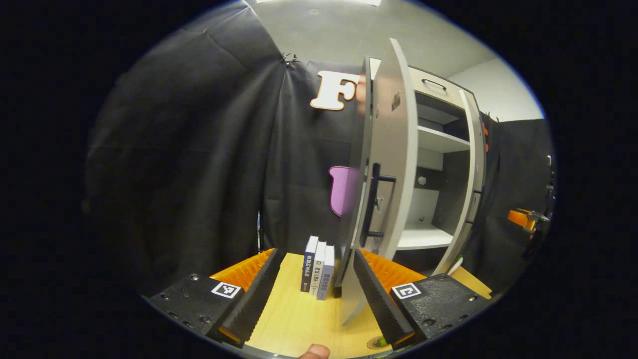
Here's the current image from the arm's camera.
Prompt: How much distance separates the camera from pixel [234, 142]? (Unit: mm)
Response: ~503 mm

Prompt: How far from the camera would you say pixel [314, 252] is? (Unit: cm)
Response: ~50.6 cm

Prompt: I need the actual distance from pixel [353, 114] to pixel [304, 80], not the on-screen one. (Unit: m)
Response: ~0.373 m

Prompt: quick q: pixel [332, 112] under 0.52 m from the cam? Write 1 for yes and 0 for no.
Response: 0

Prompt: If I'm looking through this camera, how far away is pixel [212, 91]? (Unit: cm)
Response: ~34.4 cm

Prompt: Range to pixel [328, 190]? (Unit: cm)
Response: ~80.0 cm

